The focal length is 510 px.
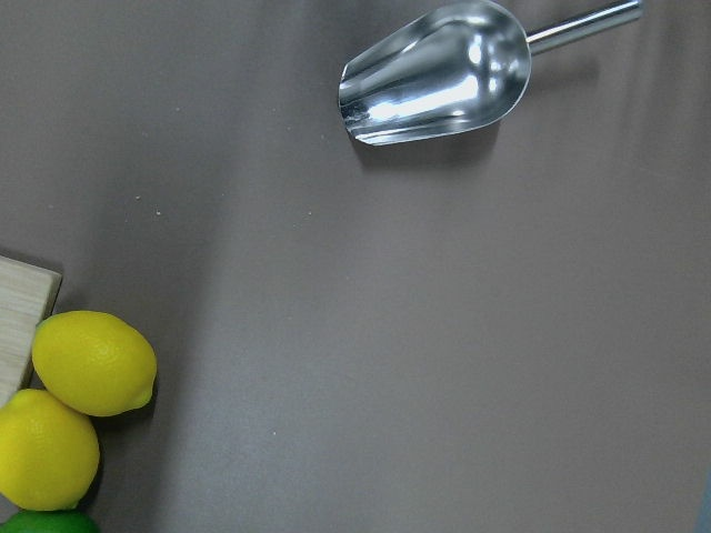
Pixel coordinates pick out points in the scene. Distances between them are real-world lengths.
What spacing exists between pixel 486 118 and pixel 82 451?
0.39 metres

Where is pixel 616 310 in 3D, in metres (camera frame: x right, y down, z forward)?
(0.229, 0.040, 0.454)

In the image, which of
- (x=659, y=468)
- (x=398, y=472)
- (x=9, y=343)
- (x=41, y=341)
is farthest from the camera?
(x=659, y=468)

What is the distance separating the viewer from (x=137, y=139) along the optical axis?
1.321 ft

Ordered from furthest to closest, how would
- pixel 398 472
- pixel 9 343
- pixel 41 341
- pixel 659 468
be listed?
pixel 659 468 > pixel 398 472 > pixel 9 343 > pixel 41 341

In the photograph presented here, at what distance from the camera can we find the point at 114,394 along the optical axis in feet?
1.16

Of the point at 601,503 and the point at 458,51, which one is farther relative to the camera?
the point at 601,503

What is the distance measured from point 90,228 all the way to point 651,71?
1.617 ft

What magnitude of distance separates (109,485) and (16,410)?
3.90 inches

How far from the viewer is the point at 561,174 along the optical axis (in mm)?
446

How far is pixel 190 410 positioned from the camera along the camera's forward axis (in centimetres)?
41.0

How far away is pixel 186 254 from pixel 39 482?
185 millimetres

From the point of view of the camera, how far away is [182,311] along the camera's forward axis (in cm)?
40.9

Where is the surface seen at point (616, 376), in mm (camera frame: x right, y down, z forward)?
(230, 100, 455)

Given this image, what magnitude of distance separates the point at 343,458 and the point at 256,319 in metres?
0.14

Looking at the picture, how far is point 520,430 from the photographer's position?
445 millimetres

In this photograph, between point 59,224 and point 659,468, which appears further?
point 659,468

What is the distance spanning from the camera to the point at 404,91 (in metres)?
0.41

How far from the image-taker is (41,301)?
1.249 ft

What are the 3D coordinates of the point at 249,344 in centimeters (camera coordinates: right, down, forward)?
(-8.7, 6.5, 41.6)

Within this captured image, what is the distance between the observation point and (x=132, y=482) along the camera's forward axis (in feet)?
1.33

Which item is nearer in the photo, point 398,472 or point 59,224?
point 59,224

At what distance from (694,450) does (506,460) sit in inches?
7.12
